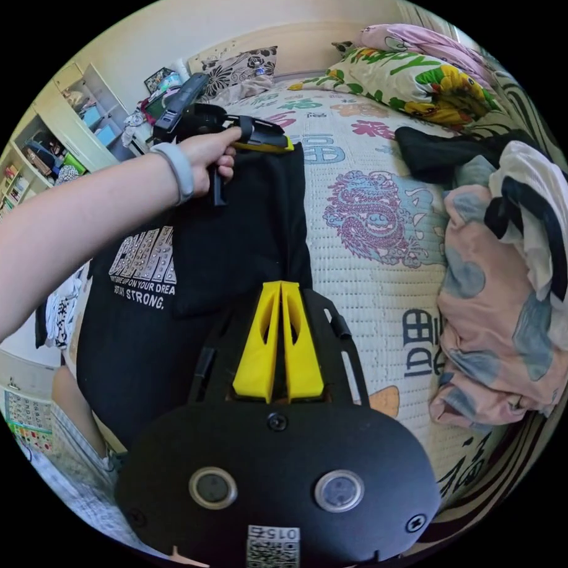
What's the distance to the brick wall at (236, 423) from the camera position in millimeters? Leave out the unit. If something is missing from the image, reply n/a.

n/a

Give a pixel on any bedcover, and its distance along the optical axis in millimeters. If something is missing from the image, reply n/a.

(379, 234), 172mm

